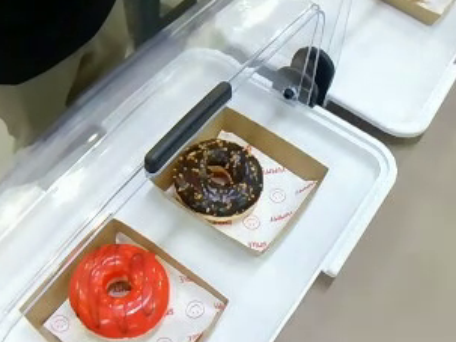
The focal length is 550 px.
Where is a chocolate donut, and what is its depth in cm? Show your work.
Pixel: (217, 178)
Edges: (173, 180), (262, 180)
Apparent size = 262 − 173 = 89 px
Physical size ≈ 9.1 cm
Depth = focal length × physical size / apparent size = 550 × 9.1 / 89 = 56.2 cm
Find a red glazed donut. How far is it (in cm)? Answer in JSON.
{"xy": [121, 283], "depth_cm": 47.8}
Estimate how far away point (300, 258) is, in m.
0.550
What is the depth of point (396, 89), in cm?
69.8
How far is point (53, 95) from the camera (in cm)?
89.0
